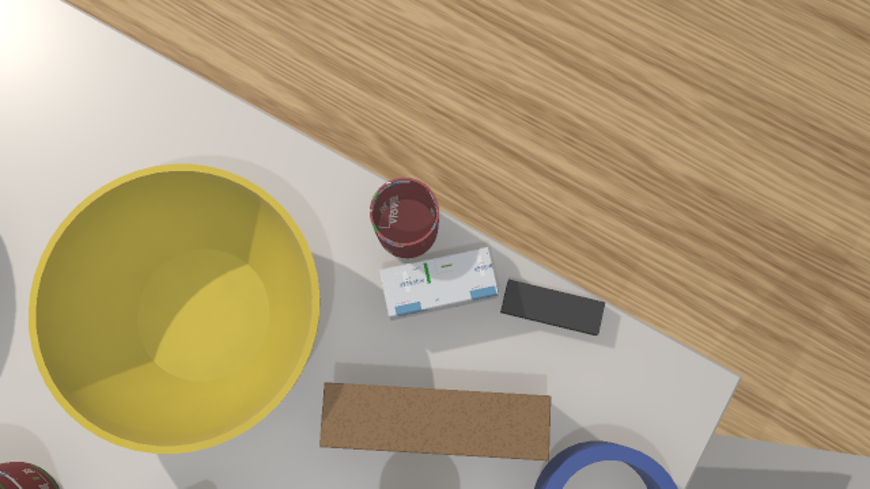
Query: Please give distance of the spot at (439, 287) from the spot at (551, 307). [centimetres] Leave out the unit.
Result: 8.4
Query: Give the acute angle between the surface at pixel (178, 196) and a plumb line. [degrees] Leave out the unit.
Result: 28
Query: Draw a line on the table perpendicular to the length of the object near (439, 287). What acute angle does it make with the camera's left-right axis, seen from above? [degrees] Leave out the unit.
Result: 78
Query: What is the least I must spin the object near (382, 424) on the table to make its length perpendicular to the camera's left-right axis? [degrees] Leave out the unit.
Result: 86
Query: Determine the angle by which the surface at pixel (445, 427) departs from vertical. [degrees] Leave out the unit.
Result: 90
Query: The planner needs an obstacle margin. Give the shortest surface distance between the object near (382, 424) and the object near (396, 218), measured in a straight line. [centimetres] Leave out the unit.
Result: 9.4
